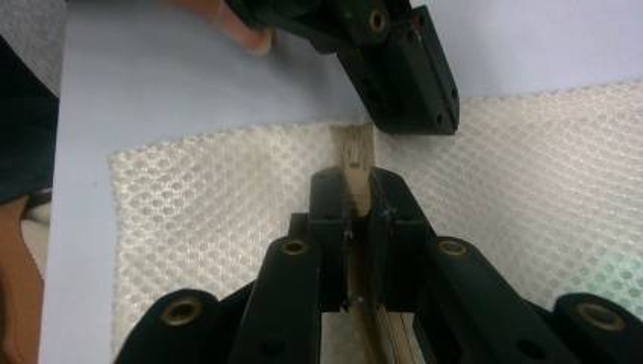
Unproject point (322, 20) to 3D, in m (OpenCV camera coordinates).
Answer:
(0.001, -0.038, 0.077)

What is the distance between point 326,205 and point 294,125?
5.4cm

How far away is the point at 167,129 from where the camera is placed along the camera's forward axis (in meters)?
0.12

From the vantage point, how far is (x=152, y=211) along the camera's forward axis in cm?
11.2

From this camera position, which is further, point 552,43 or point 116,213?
point 552,43

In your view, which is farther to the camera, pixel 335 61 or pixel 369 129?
pixel 335 61

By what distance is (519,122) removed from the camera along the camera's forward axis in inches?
4.90

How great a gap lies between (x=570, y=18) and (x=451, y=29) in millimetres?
52

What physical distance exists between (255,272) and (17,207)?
0.17 metres

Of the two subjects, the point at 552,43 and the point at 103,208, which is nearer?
the point at 103,208

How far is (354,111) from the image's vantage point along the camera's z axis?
12.8 cm

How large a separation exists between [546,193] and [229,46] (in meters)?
0.13

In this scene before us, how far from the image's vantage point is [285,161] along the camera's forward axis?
117 millimetres

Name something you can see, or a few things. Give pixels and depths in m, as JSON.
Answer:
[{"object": "bag", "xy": [530, 166], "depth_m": 0.118}]

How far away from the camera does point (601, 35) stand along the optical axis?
0.450ft

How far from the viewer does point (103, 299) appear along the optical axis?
0.354ft

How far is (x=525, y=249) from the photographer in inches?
4.33

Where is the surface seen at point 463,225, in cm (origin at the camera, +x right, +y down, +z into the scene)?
(4.9, 1.4, 11.2)
